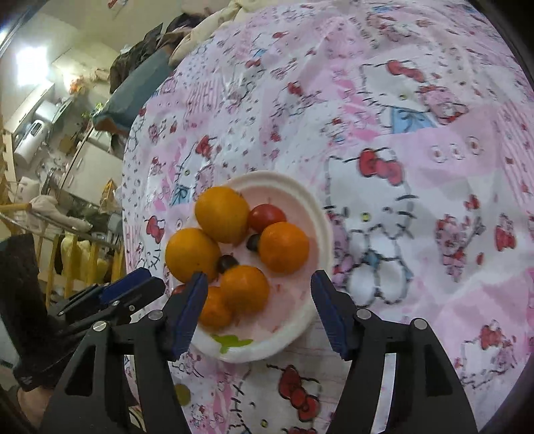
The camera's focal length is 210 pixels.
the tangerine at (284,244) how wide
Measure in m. 0.042 m
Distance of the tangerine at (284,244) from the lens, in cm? 15.9 cm
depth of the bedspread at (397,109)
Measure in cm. 15.2 cm
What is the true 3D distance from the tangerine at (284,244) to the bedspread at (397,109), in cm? 18.2 cm
